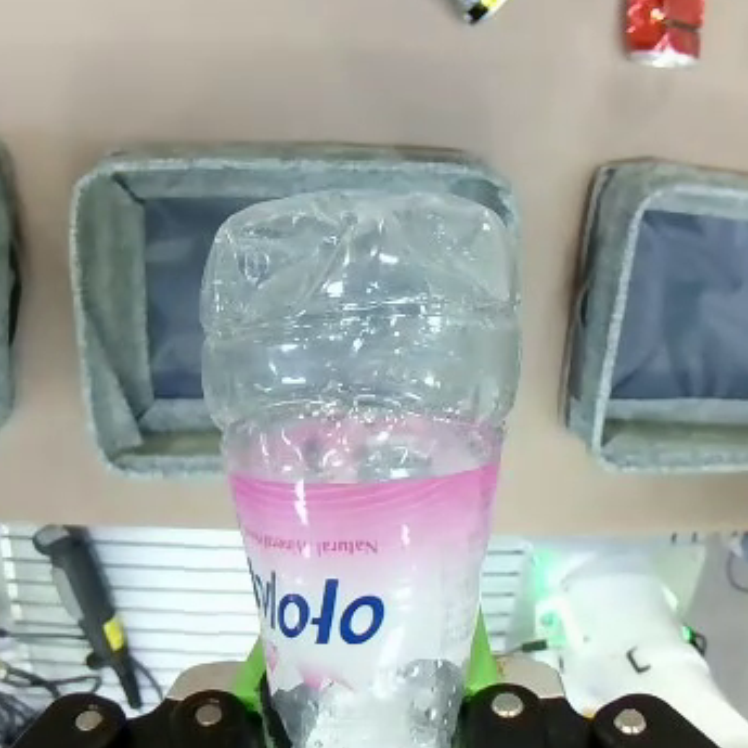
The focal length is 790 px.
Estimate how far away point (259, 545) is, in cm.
10.5
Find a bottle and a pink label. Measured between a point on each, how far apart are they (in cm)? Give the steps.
Bottle: pixel (358, 308), depth ≈ 9.9 cm
Pink label: pixel (363, 569), depth ≈ 10.1 cm
Gap across the image ≈ 3.3 cm
Depth gap = 10.1 - 9.9 = 0.2 cm
Total distance = sqrt(gap across the image^2 + depth gap^2) = sqrt(3.3^2 + 0.2^2) = 3.3 cm
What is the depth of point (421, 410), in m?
0.099
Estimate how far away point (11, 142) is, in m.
0.519
